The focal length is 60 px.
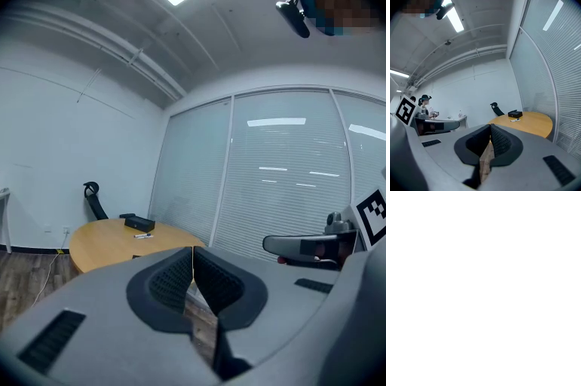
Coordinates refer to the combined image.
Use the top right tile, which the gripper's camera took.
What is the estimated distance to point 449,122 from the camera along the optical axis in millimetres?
138

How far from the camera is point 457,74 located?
7.834ft

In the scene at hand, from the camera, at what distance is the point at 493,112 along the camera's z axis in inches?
78.90

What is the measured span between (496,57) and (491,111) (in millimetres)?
2325

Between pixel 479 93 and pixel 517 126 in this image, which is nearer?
pixel 517 126

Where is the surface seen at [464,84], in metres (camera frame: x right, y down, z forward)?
(-0.882, -0.458, 2.279)

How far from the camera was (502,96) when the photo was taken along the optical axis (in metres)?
1.99

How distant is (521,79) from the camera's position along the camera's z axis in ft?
4.64

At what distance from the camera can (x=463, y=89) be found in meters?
2.27

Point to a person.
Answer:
(425,104)

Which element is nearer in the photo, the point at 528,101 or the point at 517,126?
the point at 517,126

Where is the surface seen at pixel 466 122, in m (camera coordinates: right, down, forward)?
(-0.786, 1.103, 2.110)

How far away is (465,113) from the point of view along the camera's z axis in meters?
2.17

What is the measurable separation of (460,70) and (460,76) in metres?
0.29

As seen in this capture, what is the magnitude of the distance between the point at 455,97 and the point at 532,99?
2669 millimetres

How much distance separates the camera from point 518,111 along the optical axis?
1.01m

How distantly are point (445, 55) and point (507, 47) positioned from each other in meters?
2.56
